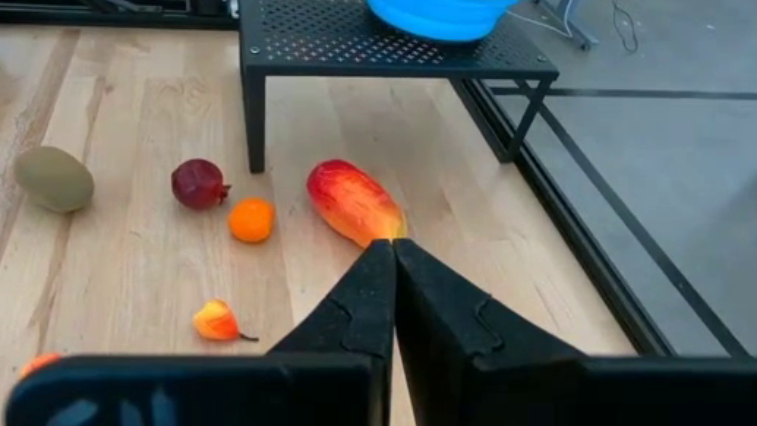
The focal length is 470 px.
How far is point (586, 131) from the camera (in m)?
2.24
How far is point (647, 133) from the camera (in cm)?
230.0
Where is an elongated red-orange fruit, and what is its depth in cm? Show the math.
Location: (352, 202)
Edge pixels: (333, 228), (378, 183)
Apparent size = √((378 - 333)² + (228 - 183)²) = 64 px
Real size ≈ 6.0 cm
Distance = focal length × real size / apparent size = 470 × 6.0 / 64 = 44.1 cm
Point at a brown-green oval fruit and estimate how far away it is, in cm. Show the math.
Location: (53, 176)
Edge pixels: (26, 151), (82, 206)
Apparent size = √((82 - 26)² + (206 - 151)²) = 78 px
Real size ≈ 6.8 cm
Distance = focal length × real size / apparent size = 470 × 6.8 / 78 = 41.0 cm
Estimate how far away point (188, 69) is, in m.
0.62
